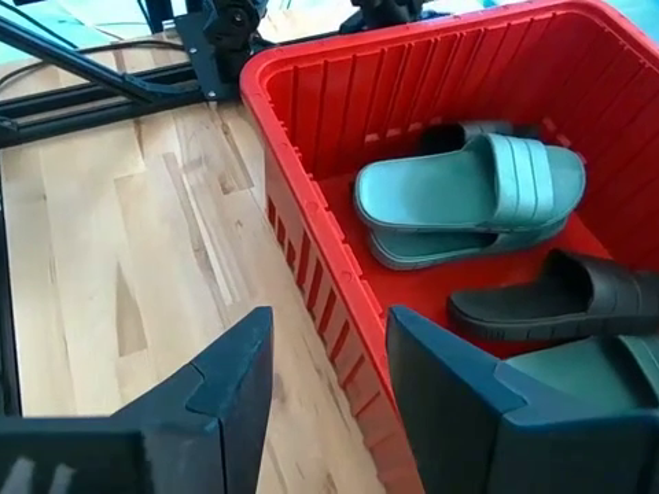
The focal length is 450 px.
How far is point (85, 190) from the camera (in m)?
0.616
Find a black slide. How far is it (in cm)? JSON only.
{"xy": [589, 297], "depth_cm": 44.4}
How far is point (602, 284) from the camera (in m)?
0.441
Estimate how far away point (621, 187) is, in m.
0.529
